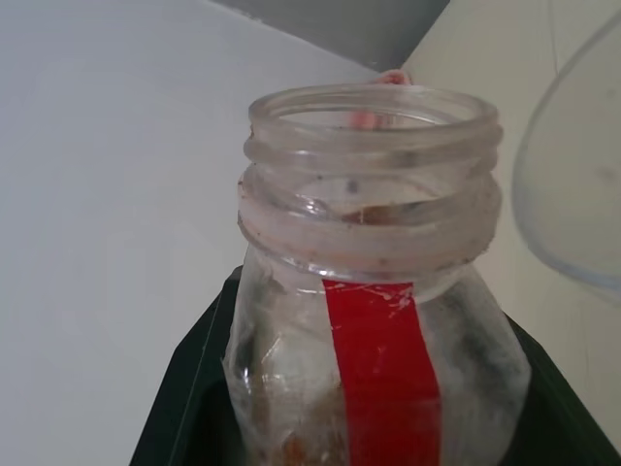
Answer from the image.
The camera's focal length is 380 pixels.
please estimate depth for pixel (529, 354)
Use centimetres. Roughly 7.0 cm from the viewpoint.
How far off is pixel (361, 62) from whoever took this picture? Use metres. It's about 0.784 m away.
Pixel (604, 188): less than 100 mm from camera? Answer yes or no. no
